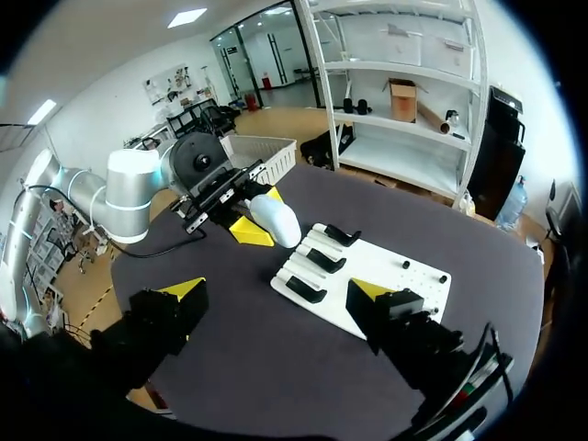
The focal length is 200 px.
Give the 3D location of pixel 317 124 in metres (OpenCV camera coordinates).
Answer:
(0.541, -1.398, 2.762)

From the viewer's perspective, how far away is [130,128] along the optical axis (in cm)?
273.9

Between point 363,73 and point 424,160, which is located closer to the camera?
point 363,73

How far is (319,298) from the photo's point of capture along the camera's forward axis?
0.834ft

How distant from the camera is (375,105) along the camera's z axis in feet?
4.468

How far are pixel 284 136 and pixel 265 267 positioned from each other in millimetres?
2634

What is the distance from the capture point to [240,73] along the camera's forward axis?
3.508m

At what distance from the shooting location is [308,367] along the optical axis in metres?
0.217

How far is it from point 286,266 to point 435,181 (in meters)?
1.507

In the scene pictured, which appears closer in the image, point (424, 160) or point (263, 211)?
point (263, 211)

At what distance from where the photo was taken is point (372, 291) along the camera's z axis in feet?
0.275

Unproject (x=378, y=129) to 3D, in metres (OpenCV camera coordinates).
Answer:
(0.958, -0.849, 1.630)

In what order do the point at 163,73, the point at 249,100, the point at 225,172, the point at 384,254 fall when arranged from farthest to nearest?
1. the point at 249,100
2. the point at 163,73
3. the point at 384,254
4. the point at 225,172

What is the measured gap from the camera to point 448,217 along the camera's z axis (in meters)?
0.320

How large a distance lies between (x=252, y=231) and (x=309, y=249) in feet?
0.651

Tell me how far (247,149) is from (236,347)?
2.107 feet

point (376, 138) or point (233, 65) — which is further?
point (233, 65)

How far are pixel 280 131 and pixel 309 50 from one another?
1719 mm

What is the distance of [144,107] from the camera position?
2.797m

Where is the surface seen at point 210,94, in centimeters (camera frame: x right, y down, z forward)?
(-175.2, -294.2, 385.8)

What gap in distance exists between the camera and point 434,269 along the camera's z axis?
0.838ft

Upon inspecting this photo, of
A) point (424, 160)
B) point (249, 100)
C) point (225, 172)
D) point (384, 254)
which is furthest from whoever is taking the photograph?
point (249, 100)

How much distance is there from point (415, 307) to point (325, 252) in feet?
0.936
